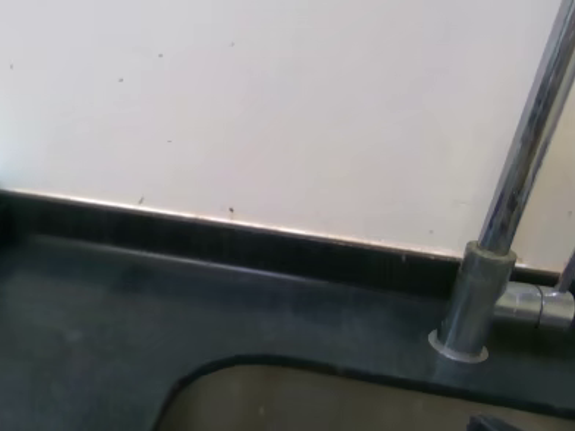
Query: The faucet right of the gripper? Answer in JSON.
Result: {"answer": true}
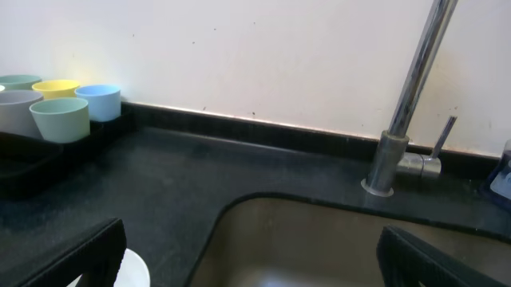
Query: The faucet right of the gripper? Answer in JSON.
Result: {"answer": true}
